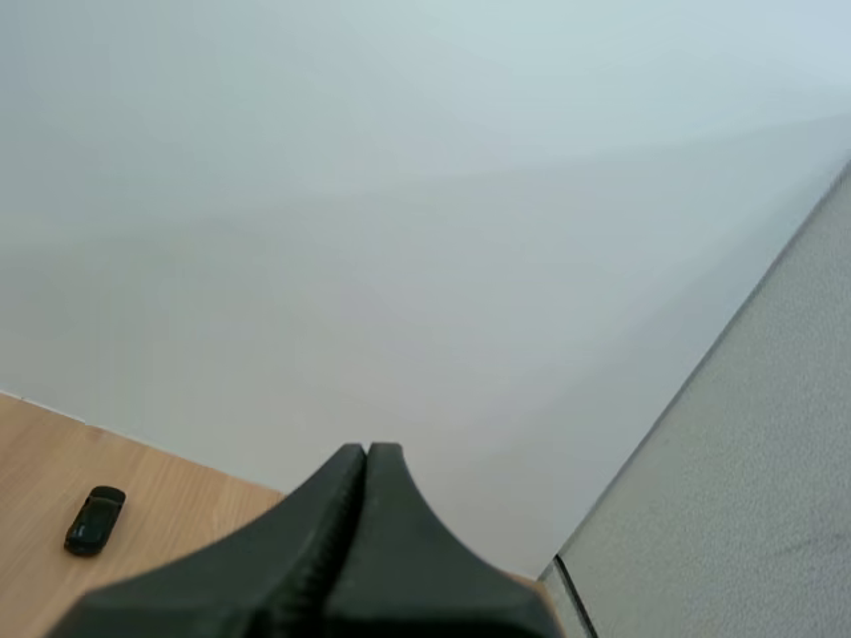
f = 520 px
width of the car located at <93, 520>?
28 millimeters
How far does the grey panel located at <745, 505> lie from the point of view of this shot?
459 millimeters
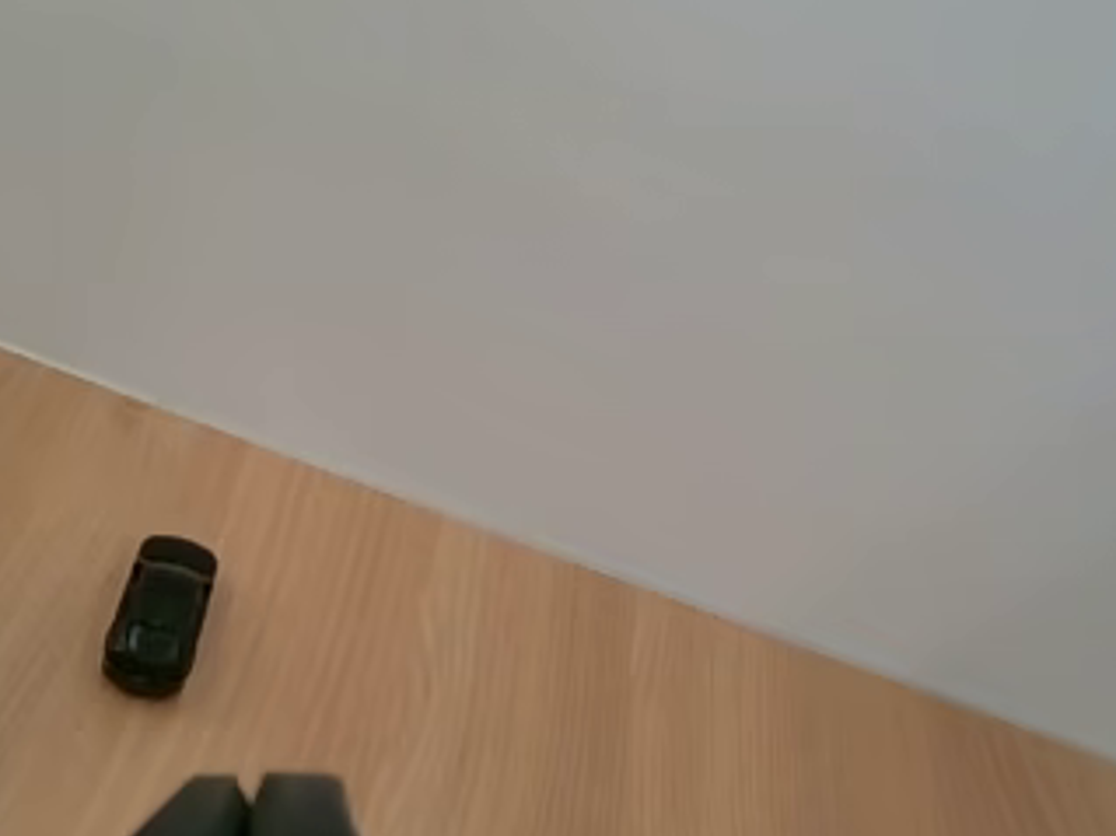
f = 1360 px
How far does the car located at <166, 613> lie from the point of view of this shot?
427 millimeters
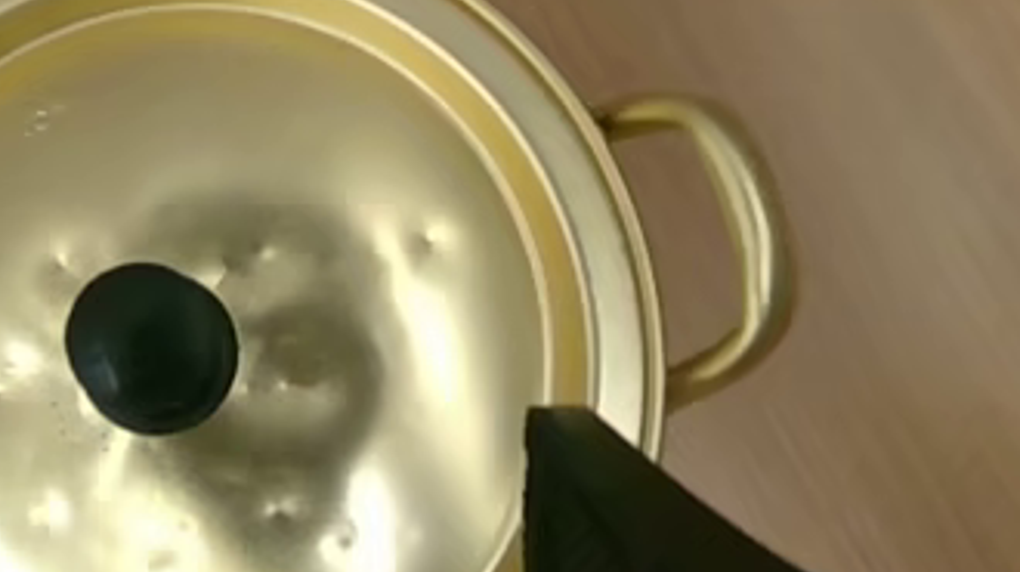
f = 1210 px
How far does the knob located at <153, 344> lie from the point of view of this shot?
183 millimeters
